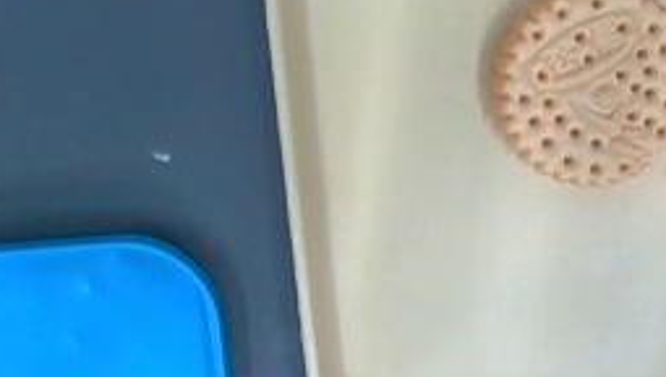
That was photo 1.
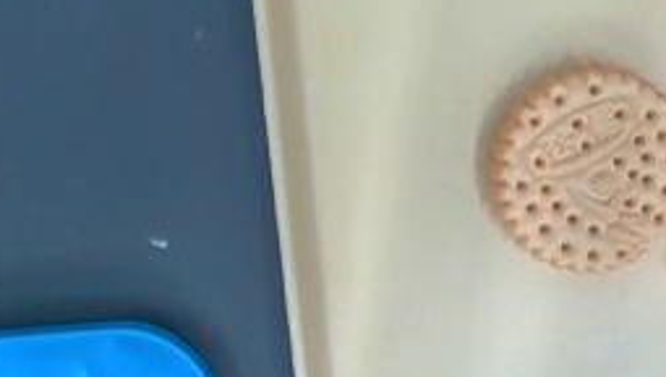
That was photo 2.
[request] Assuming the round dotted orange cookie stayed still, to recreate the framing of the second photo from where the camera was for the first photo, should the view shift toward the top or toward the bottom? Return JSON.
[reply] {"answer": "toward the top"}
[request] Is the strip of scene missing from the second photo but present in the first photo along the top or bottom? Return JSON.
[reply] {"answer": "bottom"}
